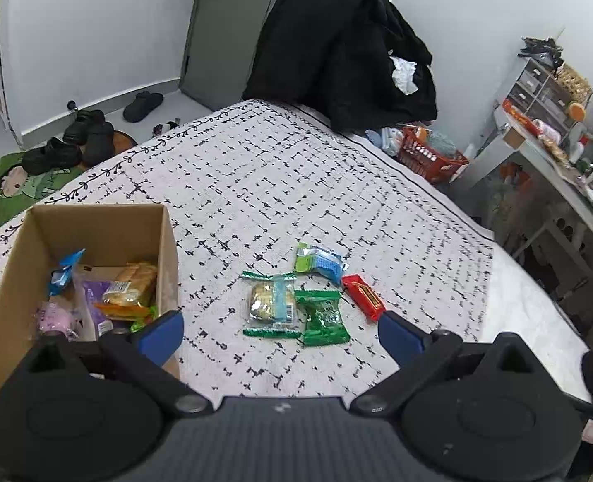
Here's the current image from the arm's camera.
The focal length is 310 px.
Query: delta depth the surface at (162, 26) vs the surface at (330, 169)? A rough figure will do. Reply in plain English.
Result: 23 in behind.
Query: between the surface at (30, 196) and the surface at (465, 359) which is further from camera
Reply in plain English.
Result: The surface at (30, 196), by depth.
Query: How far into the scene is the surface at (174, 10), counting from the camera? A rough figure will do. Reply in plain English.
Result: The surface at (174, 10) sits about 43 in away.
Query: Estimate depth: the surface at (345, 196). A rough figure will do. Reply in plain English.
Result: 20 in, roughly.
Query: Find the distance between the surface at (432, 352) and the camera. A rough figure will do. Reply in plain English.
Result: That's 3 in.
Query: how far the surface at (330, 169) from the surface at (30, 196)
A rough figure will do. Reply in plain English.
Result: Approximately 40 in.
